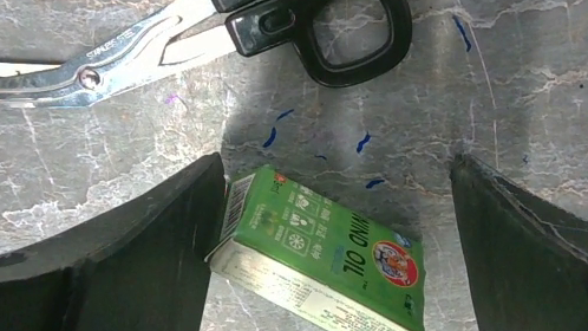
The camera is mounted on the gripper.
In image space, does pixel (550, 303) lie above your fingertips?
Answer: no
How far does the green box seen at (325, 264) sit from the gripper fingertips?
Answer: about 1.2 in
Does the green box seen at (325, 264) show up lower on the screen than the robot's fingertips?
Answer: yes
